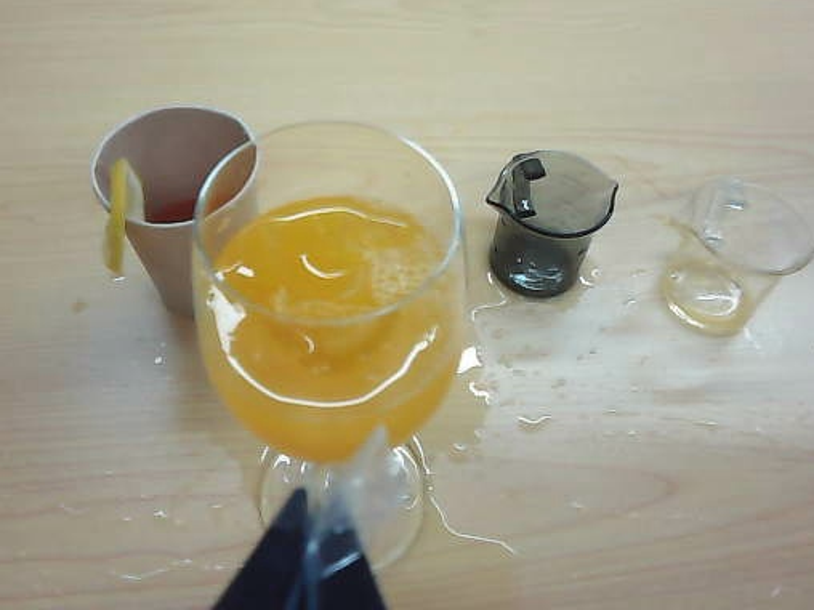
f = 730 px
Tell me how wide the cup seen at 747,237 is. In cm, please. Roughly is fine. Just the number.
6
